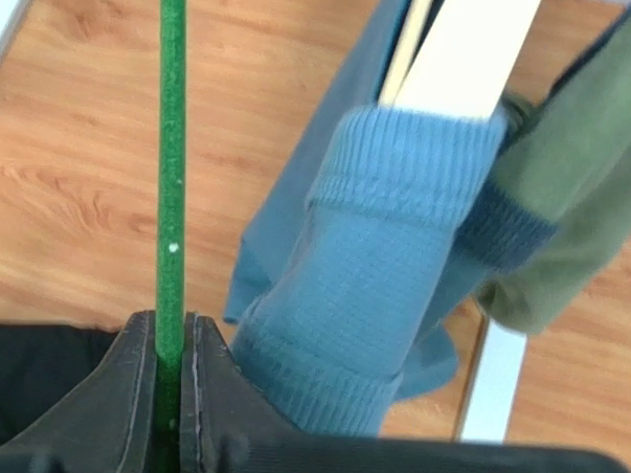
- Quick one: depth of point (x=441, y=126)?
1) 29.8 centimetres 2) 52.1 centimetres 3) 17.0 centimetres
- 3
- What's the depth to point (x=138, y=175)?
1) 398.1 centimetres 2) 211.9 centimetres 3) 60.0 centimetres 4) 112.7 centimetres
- 3
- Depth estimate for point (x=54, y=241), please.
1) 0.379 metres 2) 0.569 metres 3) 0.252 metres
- 2
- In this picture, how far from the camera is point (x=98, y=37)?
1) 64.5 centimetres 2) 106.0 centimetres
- 1
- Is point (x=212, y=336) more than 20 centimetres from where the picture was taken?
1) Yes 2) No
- 2
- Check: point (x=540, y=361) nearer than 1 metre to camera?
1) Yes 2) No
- 1
